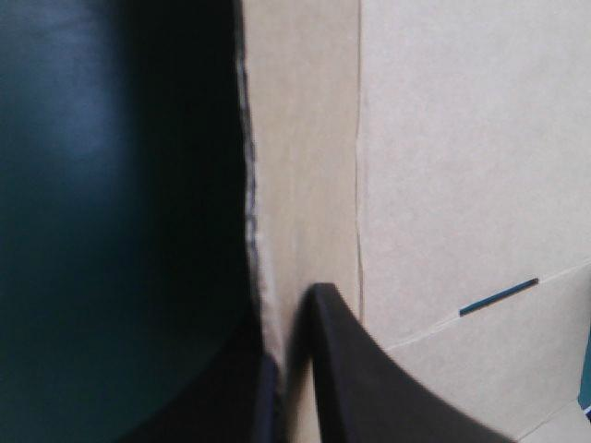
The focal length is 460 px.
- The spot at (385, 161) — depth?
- approx. 180 mm
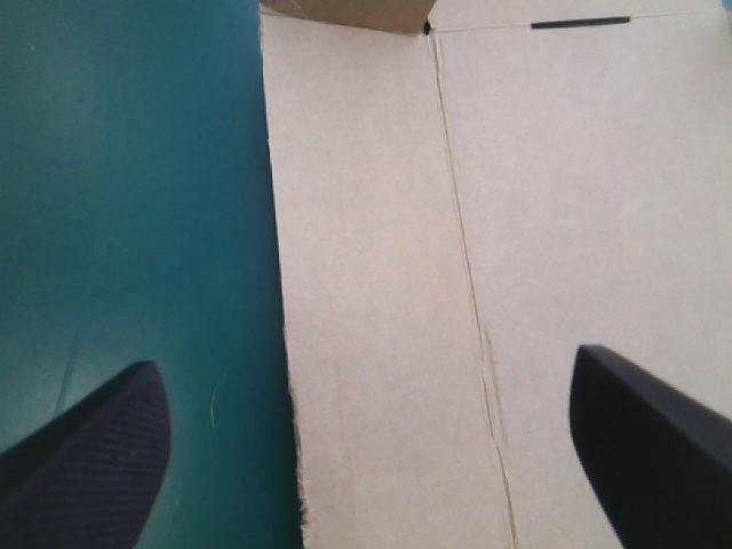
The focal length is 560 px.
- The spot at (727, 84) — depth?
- approx. 334 mm
